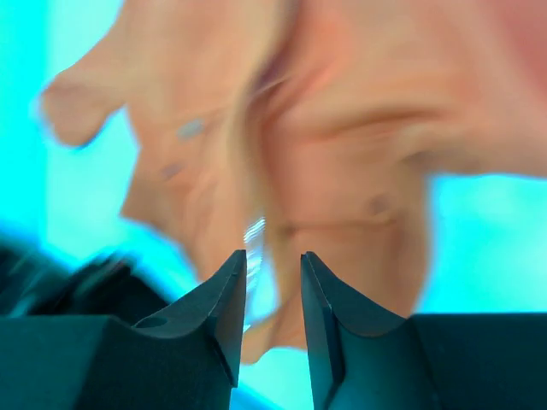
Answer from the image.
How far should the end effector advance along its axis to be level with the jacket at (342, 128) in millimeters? Approx. 139 mm.
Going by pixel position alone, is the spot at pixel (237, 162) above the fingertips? Yep.
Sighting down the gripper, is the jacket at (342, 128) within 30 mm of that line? Nope
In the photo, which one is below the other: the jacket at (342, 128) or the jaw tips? The jaw tips.
